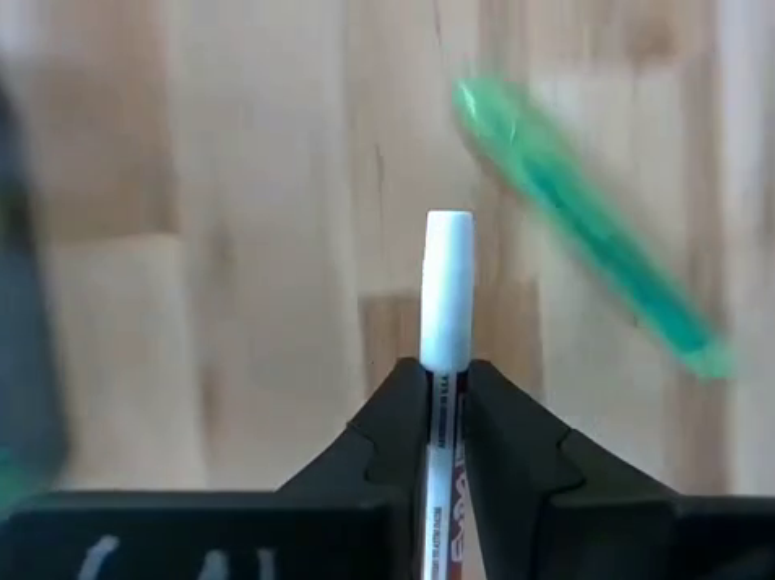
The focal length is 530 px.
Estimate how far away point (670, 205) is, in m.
0.119
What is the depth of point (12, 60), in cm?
12.9
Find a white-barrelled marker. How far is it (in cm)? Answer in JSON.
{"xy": [447, 293], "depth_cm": 9.8}
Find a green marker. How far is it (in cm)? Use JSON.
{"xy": [585, 244], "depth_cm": 12.1}
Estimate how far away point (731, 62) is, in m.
0.116
